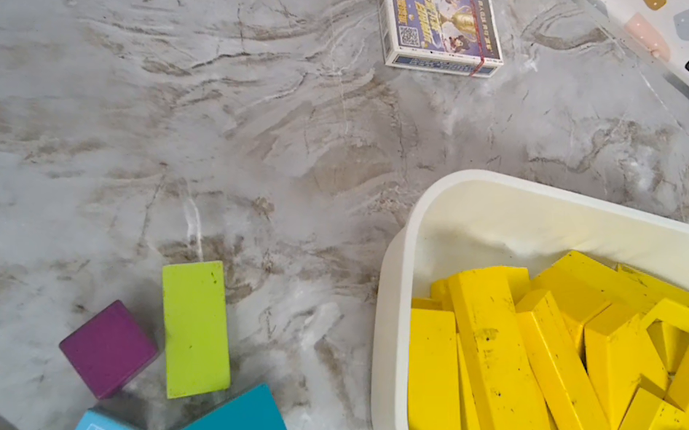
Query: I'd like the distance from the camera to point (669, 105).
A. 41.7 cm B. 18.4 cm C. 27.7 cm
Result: A
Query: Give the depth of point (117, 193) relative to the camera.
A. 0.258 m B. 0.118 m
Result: A
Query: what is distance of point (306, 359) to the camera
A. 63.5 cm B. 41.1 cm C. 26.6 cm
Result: C
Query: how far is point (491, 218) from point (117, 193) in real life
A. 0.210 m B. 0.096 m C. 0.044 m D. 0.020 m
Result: A
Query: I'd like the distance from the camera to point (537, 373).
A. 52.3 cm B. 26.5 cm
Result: B
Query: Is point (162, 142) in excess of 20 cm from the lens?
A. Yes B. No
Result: A
